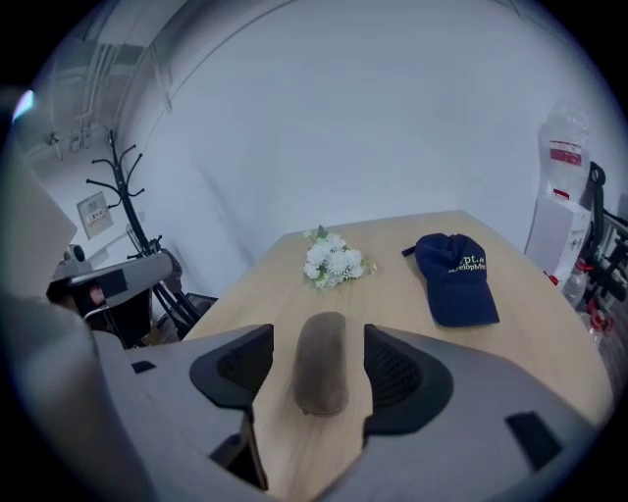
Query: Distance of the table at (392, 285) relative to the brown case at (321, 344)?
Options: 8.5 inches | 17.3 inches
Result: 8.5 inches
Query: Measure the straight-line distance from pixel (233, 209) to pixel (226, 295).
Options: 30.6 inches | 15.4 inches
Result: 30.6 inches
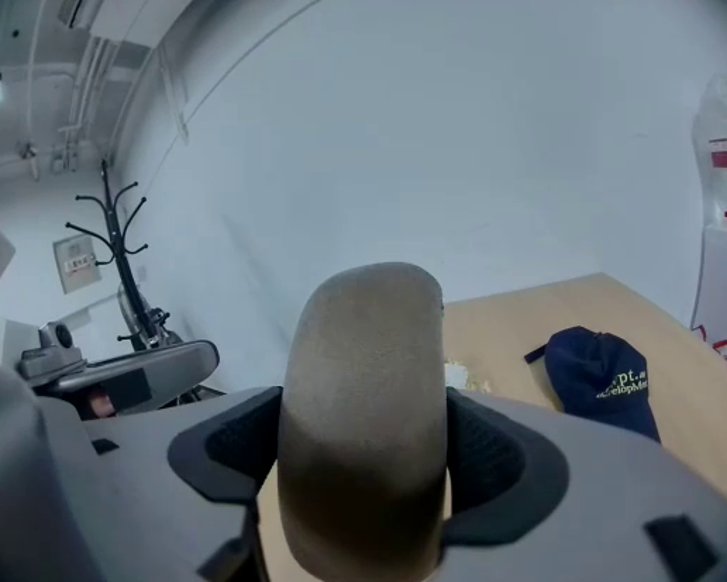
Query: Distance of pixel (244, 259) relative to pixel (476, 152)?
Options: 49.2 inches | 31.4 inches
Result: 49.2 inches
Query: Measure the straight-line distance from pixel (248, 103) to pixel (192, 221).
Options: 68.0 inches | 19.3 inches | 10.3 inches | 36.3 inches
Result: 36.3 inches
